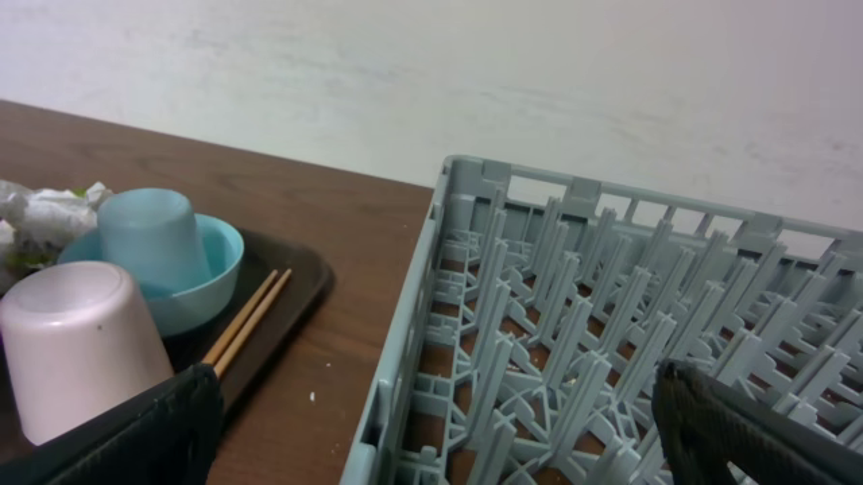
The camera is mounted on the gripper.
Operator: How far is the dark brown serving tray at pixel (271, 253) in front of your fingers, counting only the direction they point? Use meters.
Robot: 0.296
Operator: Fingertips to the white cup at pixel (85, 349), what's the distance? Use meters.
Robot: 0.201
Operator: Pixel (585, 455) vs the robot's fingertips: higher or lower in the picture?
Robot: lower
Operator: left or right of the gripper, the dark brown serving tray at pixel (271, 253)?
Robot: left
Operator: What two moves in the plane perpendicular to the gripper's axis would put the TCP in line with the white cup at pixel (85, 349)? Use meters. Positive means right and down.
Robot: (-0.166, 0.063)
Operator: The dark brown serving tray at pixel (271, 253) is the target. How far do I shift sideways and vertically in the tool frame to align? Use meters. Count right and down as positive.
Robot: (-0.149, 0.111)
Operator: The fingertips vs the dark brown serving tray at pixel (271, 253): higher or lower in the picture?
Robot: lower
